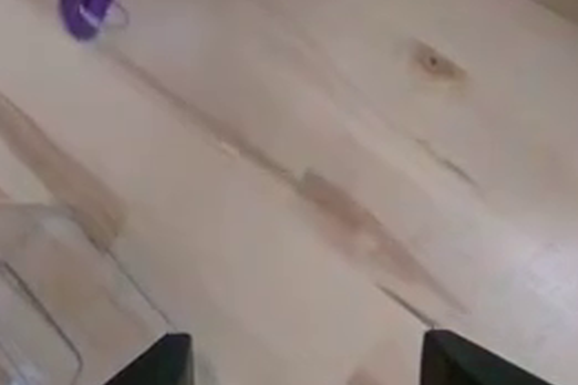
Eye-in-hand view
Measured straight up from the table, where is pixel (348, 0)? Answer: about 0.0 cm
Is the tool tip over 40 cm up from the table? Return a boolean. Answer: false
